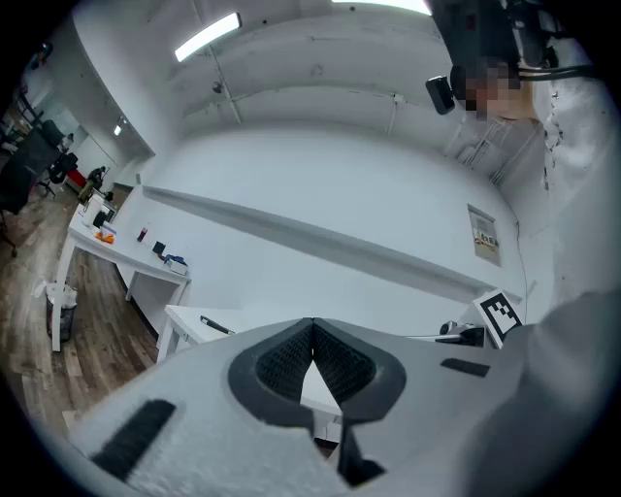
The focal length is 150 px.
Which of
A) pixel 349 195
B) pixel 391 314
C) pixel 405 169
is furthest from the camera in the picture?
pixel 405 169

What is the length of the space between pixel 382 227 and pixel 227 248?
126.0cm

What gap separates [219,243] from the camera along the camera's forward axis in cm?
120.8

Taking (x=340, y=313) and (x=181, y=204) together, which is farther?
(x=181, y=204)

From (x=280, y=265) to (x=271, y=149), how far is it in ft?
4.45

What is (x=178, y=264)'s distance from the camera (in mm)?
980

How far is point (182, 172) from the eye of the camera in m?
1.56

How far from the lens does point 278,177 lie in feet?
4.09

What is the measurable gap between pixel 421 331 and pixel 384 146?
1872 millimetres

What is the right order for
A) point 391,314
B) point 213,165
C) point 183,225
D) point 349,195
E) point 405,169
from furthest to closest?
1. point 213,165
2. point 183,225
3. point 405,169
4. point 349,195
5. point 391,314

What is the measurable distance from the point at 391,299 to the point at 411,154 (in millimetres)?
1613

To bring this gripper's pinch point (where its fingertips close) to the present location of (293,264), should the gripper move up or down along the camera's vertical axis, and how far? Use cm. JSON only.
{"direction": "down", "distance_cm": 8.0}

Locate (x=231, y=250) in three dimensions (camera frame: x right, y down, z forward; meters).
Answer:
(-0.686, 0.036, 1.165)

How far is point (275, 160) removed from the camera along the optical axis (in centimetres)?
137.0

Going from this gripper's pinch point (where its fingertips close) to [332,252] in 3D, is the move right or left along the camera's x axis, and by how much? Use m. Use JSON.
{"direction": "right", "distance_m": 0.150}

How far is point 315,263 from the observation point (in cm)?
107.1

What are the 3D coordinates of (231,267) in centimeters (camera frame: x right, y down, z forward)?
(-65.3, 17.0, 110.3)

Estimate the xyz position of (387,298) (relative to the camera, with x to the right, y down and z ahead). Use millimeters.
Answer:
(530, 362, 922)

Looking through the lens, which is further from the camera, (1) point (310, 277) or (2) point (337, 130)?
(2) point (337, 130)

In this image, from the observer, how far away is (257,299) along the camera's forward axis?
0.99 m

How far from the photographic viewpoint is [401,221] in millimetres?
983

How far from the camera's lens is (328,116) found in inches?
64.96

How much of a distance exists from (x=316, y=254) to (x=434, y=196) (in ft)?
3.96

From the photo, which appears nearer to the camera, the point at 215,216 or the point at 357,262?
the point at 357,262

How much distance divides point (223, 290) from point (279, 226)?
0.70 m

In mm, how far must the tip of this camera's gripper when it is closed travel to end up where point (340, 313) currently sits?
914

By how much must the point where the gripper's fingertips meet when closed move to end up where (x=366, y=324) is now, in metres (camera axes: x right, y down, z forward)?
(0.353, 0.462, 0.757)
